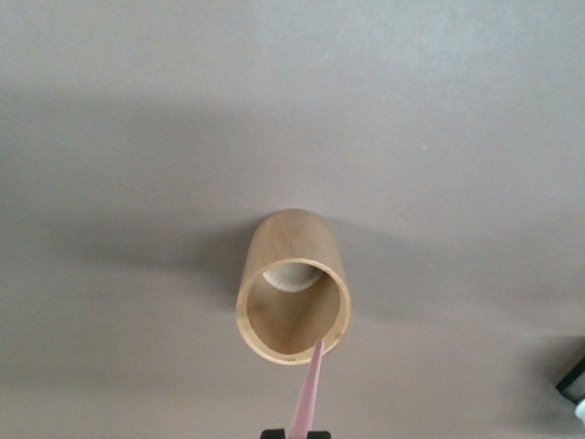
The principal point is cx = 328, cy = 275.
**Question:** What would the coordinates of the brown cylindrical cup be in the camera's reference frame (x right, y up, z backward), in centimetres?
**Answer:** (-3.1, -2.0, -43.7)

